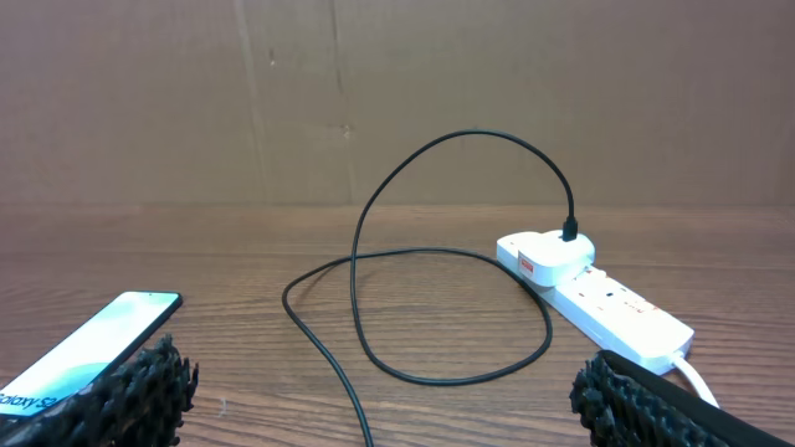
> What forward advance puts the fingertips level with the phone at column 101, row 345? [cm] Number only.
21.5
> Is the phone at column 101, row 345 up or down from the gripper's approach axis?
down
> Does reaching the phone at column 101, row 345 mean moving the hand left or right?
left
